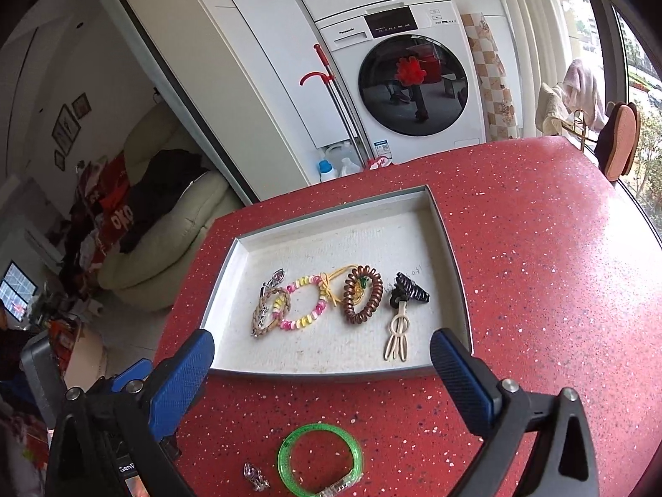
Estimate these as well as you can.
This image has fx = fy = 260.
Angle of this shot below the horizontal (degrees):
42
